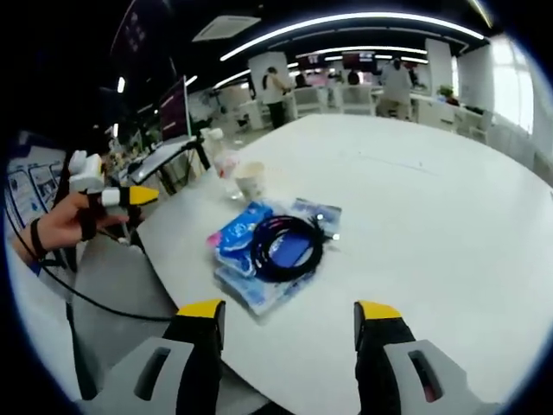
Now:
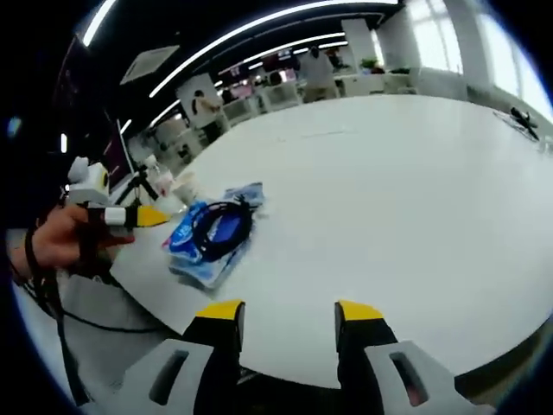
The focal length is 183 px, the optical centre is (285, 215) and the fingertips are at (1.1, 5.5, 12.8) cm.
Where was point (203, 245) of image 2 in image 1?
[259, 260]
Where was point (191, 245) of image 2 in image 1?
[244, 254]
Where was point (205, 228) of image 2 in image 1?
[266, 240]
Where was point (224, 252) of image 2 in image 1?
[284, 278]
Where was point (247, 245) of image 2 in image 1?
[311, 278]
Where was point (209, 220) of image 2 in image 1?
[273, 231]
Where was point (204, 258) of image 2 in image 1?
[257, 275]
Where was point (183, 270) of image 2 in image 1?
[228, 279]
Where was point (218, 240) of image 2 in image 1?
[279, 262]
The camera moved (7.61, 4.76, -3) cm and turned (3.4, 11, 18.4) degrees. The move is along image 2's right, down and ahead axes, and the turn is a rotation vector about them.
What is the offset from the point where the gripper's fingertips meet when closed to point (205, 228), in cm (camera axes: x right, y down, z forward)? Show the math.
In image 1: (266, 240)
Lens distortion: too large to triangulate
Estimated depth ≈ 30.4 cm
Right of the camera ≈ -14.2 cm
Down from the camera ≈ 2.3 cm
Offset = (right, down, depth) - fingertips = (-14.2, 2.3, 30.4) - (1.1, 5.5, 12.8) = (-15.3, -3.2, 17.6) cm
Between the fingers? no
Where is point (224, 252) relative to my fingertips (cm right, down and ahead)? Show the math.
In image 1: (284, 278)
Lens distortion: too large to triangulate
Estimated depth ≈ 26.3 cm
Right of the camera ≈ -9.2 cm
Down from the camera ≈ 5.5 cm
Offset = (right, down, depth) - fingertips = (-9.2, 5.5, 26.3) - (1.1, 5.5, 12.8) = (-10.3, 0.0, 13.5) cm
Between the fingers? no
